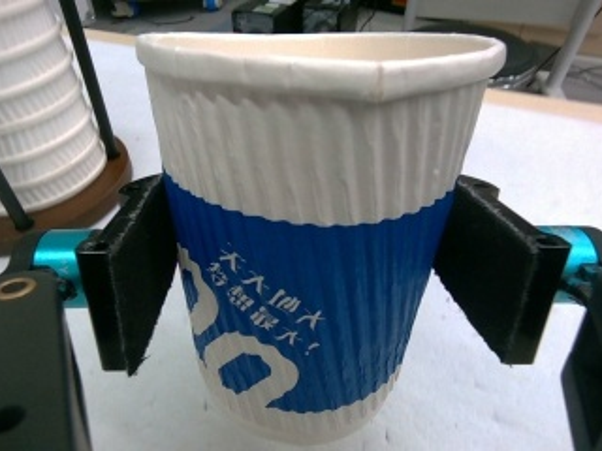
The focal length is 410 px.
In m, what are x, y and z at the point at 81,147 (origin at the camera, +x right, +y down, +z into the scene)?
(-0.111, -0.040, 0.200)

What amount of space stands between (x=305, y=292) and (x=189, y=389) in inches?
3.51

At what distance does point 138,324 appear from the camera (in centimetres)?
7.8

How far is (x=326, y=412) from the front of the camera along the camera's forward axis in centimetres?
9.0

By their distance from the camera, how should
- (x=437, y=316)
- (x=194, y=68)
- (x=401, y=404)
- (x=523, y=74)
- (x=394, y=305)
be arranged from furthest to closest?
1. (x=523, y=74)
2. (x=437, y=316)
3. (x=401, y=404)
4. (x=394, y=305)
5. (x=194, y=68)

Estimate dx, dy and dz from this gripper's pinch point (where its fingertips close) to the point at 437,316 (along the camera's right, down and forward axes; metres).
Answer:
(0.055, 0.031, 0.058)

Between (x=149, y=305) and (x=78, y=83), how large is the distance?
0.160 metres

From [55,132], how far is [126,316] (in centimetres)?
15.0

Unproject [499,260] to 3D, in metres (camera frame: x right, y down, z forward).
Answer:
(0.037, 0.007, 0.080)

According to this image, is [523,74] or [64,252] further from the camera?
[523,74]

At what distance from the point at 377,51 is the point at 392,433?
118 millimetres

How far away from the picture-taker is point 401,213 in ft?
0.229

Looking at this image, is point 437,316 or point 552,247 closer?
point 552,247

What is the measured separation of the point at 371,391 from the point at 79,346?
0.118 metres

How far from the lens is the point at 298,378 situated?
0.273 ft

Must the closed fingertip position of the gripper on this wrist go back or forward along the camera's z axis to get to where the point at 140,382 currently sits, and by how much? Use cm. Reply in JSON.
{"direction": "forward", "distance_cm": 3.2}

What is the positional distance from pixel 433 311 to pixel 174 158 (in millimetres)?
135

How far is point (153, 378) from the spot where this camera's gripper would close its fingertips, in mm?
81

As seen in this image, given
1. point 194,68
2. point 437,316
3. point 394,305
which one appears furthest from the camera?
point 437,316

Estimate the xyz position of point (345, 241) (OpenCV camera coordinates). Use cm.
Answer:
(0.7, 0.3, 6.8)

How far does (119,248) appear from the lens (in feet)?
0.225

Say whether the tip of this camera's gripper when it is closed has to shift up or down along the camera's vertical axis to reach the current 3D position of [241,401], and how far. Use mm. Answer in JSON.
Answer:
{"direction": "down", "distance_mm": 34}

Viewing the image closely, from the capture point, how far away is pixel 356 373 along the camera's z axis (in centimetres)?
8.6

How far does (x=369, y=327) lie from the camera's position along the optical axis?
8.1 cm

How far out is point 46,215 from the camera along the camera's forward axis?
19.0cm

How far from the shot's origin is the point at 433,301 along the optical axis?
176 mm

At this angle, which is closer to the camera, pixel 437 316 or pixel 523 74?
pixel 437 316
